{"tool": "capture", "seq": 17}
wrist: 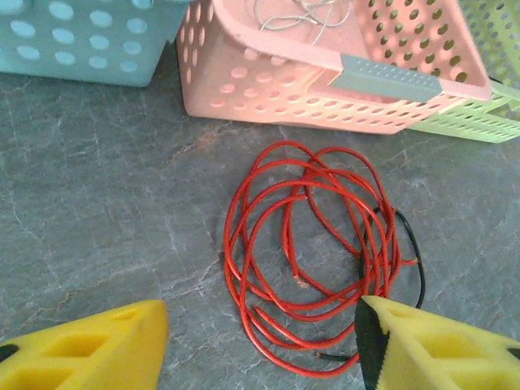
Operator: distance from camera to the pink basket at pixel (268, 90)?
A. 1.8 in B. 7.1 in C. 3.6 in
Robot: B. 7.1 in
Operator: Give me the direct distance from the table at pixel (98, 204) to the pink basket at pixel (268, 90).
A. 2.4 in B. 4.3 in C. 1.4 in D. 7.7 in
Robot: B. 4.3 in
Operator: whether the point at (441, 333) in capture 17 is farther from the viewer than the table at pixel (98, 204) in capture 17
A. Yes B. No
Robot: B. No
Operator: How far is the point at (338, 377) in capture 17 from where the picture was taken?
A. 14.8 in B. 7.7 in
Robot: B. 7.7 in
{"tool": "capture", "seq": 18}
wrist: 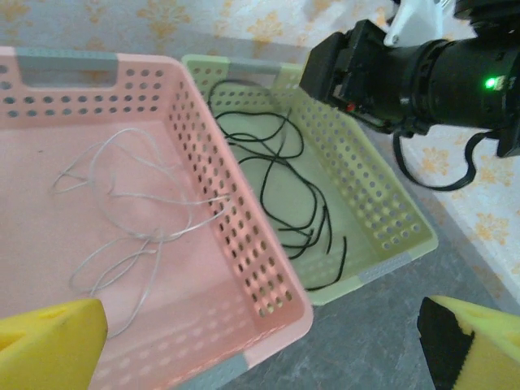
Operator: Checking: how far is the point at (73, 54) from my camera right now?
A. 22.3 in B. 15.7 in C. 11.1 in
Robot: C. 11.1 in
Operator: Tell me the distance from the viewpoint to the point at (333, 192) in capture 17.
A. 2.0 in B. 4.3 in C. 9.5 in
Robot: C. 9.5 in
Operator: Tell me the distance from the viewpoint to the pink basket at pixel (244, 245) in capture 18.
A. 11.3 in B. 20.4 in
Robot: A. 11.3 in
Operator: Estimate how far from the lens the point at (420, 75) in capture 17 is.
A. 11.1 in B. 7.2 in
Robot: B. 7.2 in
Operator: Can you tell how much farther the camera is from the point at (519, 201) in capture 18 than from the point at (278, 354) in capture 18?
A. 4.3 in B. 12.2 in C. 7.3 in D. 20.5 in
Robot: C. 7.3 in
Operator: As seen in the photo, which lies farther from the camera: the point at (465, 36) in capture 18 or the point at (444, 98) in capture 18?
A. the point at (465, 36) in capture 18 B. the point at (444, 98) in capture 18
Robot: A. the point at (465, 36) in capture 18
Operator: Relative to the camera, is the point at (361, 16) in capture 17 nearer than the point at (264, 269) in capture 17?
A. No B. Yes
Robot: A. No
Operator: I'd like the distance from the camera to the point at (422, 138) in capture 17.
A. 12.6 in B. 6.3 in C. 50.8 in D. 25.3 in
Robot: A. 12.6 in
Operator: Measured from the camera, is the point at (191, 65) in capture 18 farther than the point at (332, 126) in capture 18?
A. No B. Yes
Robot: A. No
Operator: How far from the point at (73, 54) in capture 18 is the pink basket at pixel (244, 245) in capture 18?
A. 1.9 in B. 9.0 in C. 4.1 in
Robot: B. 9.0 in
